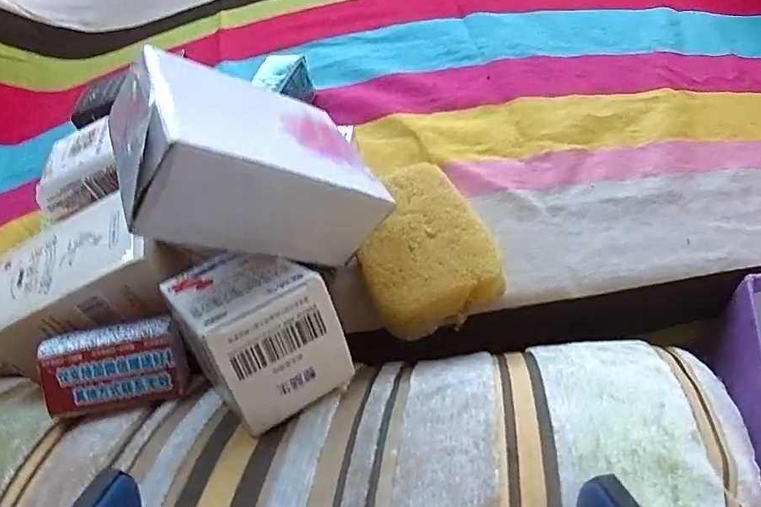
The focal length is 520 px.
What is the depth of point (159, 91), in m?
0.129
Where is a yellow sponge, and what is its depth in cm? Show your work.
Location: (433, 261)
Edges: (364, 277), (480, 221)
Apparent span = √((480 - 364)² + (277 - 221)²) = 129 px
True span ≈ 4.8 cm
Distance = focal length · true span / apparent span = 520 · 4.8 / 129 = 19.3 cm
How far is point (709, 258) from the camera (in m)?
0.192
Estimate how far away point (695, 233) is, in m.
0.199
